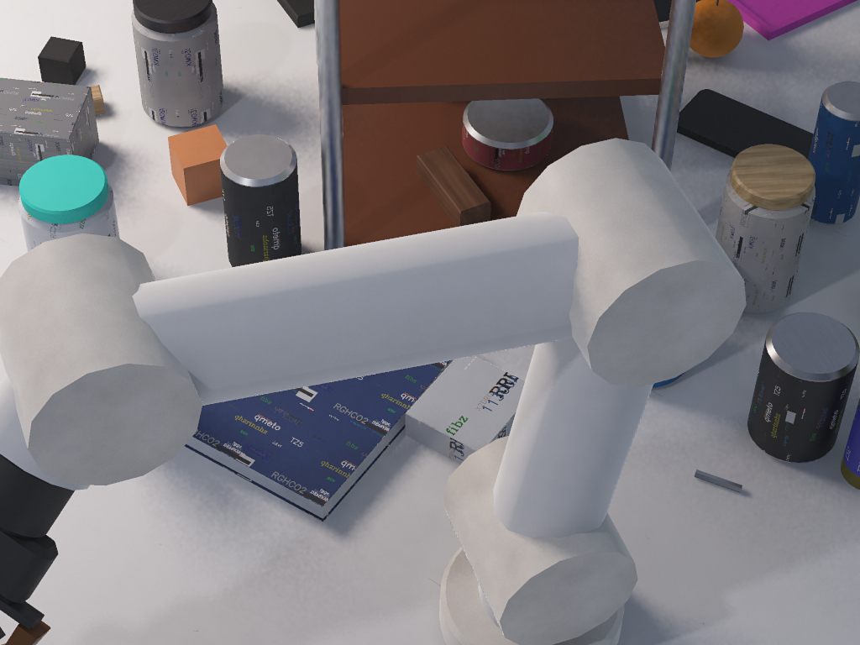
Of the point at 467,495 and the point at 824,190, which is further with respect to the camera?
the point at 824,190

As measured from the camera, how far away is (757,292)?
5.244ft

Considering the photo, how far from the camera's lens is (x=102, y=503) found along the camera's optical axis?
146.9 cm

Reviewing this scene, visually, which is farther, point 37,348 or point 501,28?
point 501,28

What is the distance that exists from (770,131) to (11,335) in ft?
2.992

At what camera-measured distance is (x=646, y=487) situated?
4.886 ft

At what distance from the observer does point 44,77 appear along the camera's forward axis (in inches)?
71.64

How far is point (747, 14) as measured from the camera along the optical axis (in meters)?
1.902

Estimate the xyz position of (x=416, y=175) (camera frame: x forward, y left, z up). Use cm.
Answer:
(171.5, 1.3, 13.8)

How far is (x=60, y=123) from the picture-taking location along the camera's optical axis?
5.518ft

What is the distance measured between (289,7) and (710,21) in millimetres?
430

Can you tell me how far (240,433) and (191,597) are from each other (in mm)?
151

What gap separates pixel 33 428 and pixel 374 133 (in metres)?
0.750

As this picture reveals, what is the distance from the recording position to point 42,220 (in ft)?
5.085

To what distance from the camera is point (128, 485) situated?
1.482 meters

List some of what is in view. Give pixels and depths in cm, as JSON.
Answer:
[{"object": "block", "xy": [61, 60], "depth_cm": 179.8}]

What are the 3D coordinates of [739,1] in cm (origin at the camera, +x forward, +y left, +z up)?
(193.0, -32.5, 33.7)
